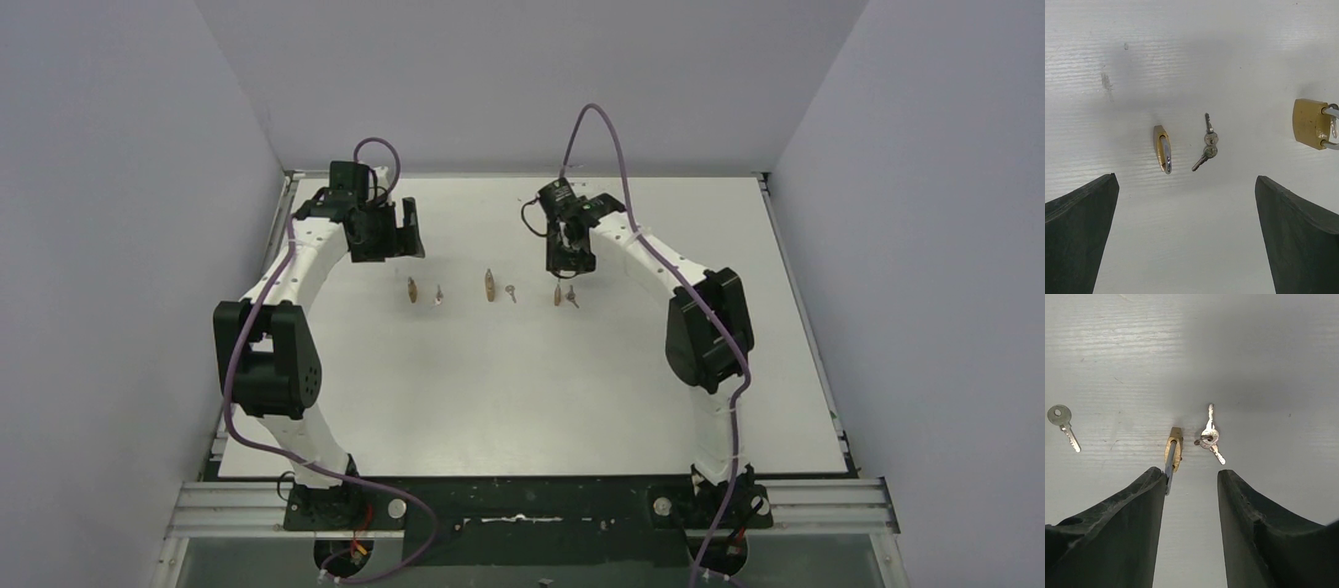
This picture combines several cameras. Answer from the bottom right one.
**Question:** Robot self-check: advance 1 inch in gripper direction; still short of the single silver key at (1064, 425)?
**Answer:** Yes

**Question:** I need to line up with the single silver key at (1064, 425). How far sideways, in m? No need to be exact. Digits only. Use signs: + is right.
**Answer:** -0.11

